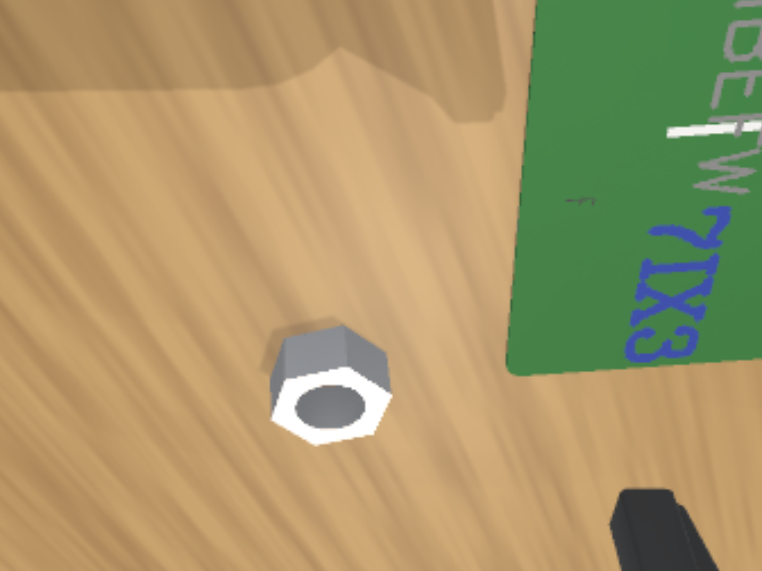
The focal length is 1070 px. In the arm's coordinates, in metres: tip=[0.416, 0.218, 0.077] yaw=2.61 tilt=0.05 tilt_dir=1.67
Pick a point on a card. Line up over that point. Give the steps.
Card: pixel (701, 137)
Spot straight below the gripper: (283, 174)
Error right in the image ≈ 0.063 m
Error up in the image ≈ 0.008 m
Image right, in the arm's axes = (cos(yaw), sin(yaw)) = (cos(2.61), sin(2.61)) = (-0.862, 0.507)
Image up, in the arm's axes = (-sin(yaw), cos(yaw)) = (-0.507, -0.862)
Move = error right * image right + error up * image up = 0.063 * (-0.862, 0.507) + 0.008 * (-0.507, -0.862) = (-0.058, 0.025) m
Target = tip + move = (0.416, 0.218) + (-0.058, 0.025) = (0.358, 0.243) m
Length of the move = sqrt((-0.058)^2 + 0.025^2) = 0.063 m
Already lined up (within 0.02 m)? 0.063 >= 0.02, so no
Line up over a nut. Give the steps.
Nut: pixel (329, 404)
Spot straight below the gripper: (283, 174)
Error right in the image ≈ 0.008 m
Error up in the image ≈ -0.051 m
Image right, in the arm's axes = (cos(yaw), sin(yaw)) = (cos(2.61), sin(2.61)) = (-0.862, 0.507)
Image up, in the arm's axes = (-sin(yaw), cos(yaw)) = (-0.507, -0.862)
Move = error right * image right + error up * image up = 0.008 * (-0.862, 0.507) + (-0.051) * (-0.507, -0.862) = (0.019, 0.048) m
Target = tip + move = (0.416, 0.218) + (0.019, 0.048) = (0.435, 0.266) m
Length of the move = sqrt(0.019^2 + 0.048^2) = 0.052 m
Already lined up (within 0.02 m)? 0.052 >= 0.02, so no
